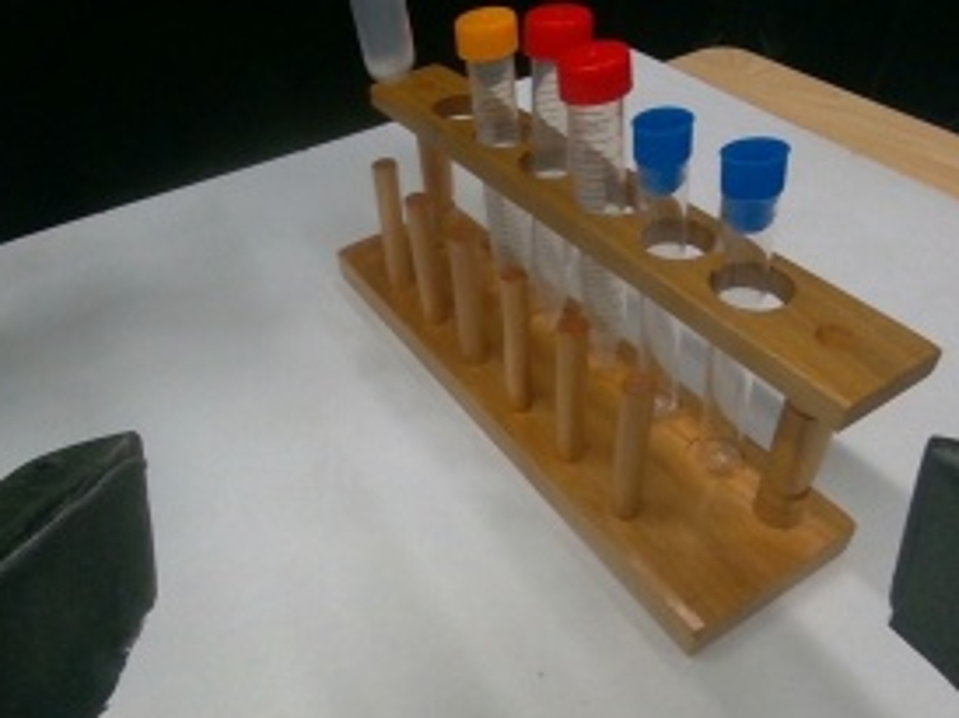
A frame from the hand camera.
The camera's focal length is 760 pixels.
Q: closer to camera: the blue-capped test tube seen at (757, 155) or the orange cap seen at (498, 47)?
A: the blue-capped test tube
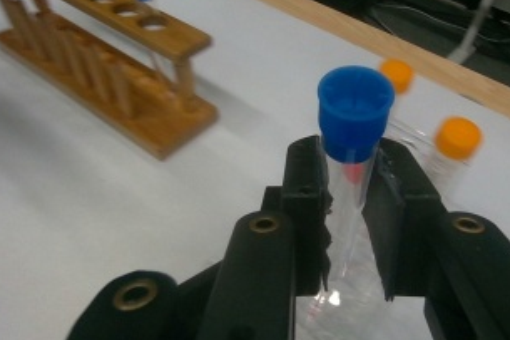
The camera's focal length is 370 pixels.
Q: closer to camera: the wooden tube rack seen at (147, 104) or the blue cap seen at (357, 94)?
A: the blue cap
